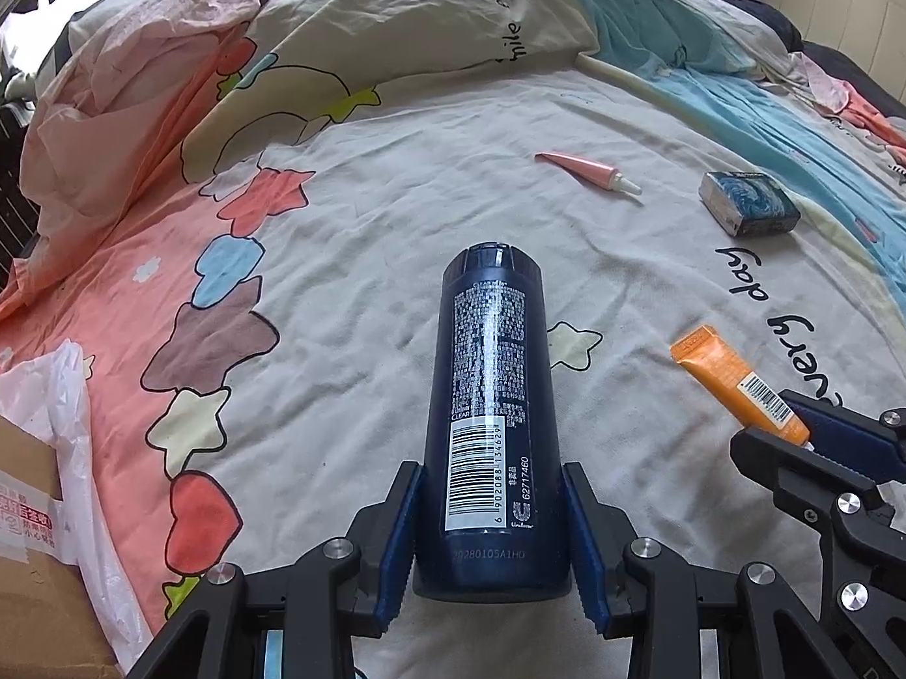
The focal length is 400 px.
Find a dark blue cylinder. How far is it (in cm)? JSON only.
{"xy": [492, 517], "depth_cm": 9.3}
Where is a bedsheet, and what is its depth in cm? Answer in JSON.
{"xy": [253, 318], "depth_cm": 18.5}
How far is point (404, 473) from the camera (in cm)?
10.9
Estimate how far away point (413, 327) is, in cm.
17.7
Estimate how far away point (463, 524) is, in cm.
9.3
